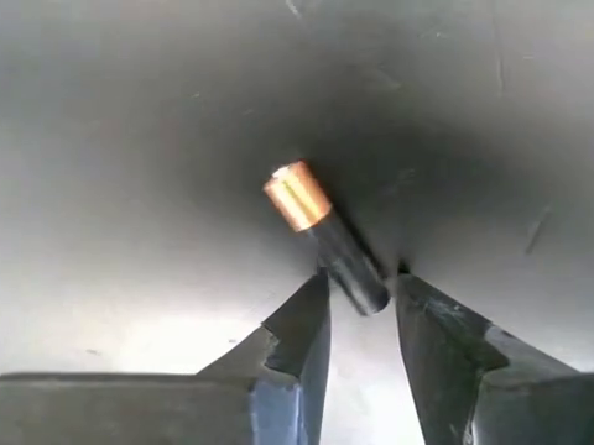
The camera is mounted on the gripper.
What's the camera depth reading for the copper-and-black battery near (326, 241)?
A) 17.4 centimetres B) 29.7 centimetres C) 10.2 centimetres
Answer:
C
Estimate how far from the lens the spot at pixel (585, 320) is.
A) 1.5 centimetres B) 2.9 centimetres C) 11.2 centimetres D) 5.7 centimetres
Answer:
C
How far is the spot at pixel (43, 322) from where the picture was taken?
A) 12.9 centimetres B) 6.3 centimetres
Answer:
A
